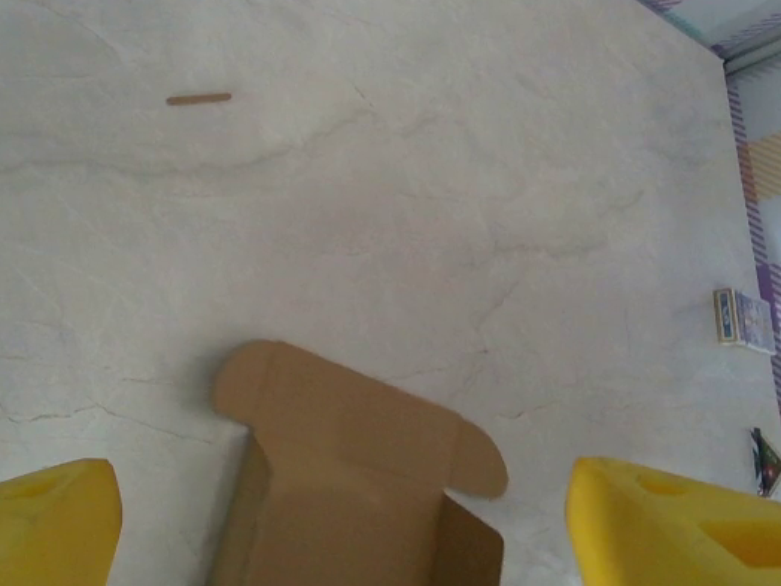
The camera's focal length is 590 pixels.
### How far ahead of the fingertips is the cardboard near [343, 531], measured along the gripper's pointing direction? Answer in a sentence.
Along where the gripper points, the separation between its tips and the cardboard near [343, 531] is 157 mm.

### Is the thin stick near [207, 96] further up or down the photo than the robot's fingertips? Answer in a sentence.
The thin stick near [207, 96] is further up in the photo.

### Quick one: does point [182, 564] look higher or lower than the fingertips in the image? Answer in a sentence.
In the image, point [182, 564] appears lower than the fingertips.

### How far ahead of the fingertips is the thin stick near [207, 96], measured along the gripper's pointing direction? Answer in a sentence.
Along where the gripper points, the separation between its tips and the thin stick near [207, 96] is 277 mm.

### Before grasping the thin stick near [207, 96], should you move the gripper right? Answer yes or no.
no

